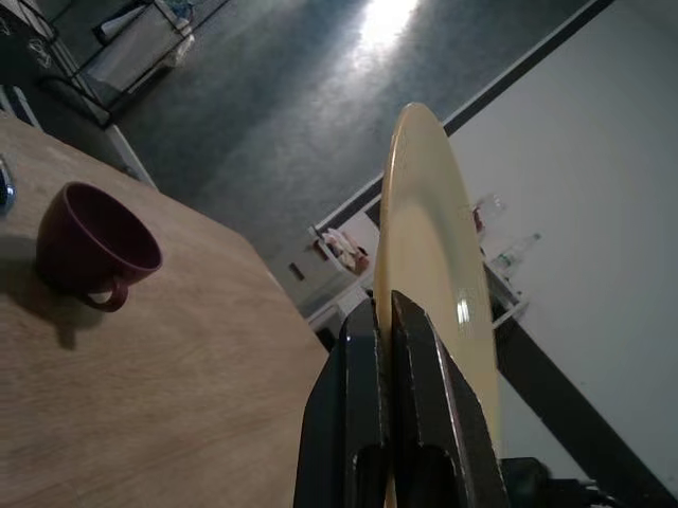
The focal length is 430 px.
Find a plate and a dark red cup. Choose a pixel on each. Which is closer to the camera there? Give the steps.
Plate: pixel (429, 275), depth ~ 19.5 cm
Dark red cup: pixel (93, 246), depth ~ 31.9 cm
Comparison: 19.5 < 31.9
Closer: plate
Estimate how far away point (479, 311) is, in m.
0.237
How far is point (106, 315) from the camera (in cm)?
38.3
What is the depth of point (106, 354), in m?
0.351
